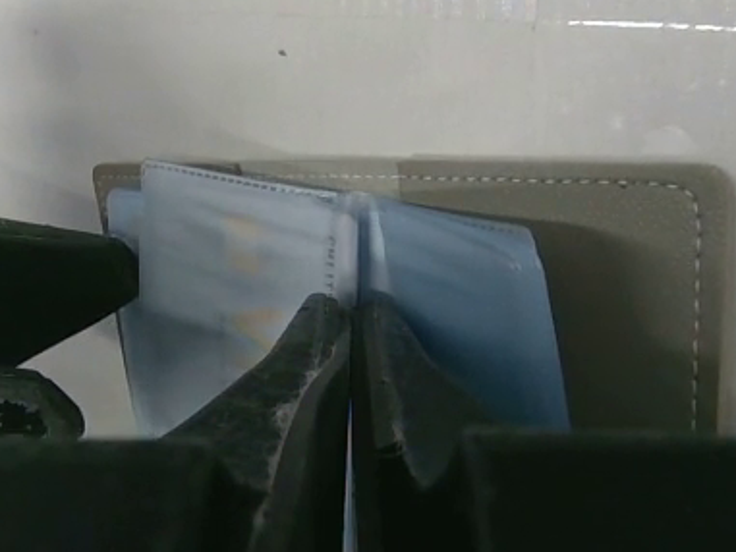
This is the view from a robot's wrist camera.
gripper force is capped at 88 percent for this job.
For my depth test, please say which of point (x=184, y=286) and point (x=371, y=365) is the farther object. Use a full sentence. Answer: Of the pair point (x=184, y=286) and point (x=371, y=365), the one farther out is point (x=184, y=286).
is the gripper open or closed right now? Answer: closed, or very nearly
What is the distance between point (x=439, y=350) and the point at (x=632, y=288), measured point to point, in cm? Tell me briefly. Answer: Straight-line distance, point (x=439, y=350) to the point at (x=632, y=288): 3.7 cm.
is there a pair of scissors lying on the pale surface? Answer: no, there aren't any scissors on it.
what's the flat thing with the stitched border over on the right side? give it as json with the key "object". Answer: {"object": "grey-brown cover or mat with pale stitching"}
Is point (x=259, y=95) less than 40 cm away from where the picture was taken? (Y/N) Answer: Y
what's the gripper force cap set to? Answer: it's capped at 88 percent.
